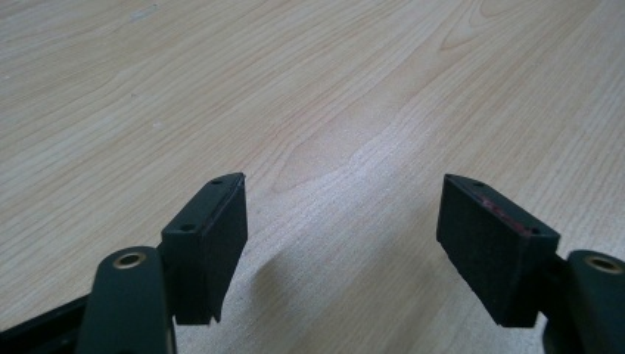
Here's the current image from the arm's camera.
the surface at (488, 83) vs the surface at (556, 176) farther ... surface at (488, 83)
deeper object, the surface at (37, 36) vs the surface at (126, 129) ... surface at (37, 36)
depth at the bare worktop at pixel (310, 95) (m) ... 0.174
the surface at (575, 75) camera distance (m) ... 0.167
